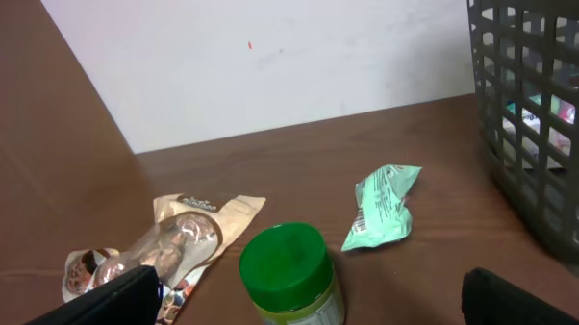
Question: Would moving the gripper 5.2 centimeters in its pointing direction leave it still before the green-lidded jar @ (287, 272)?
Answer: Yes.

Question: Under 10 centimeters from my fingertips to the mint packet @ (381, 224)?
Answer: No.

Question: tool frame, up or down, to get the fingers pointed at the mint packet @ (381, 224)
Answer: To aim directly at the mint packet @ (381, 224), the end effector must shift, in its own frame, down.

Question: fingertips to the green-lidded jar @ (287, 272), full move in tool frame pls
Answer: It's 15 millimeters left, 83 millimeters down and 92 millimeters forward in the gripper's frame.

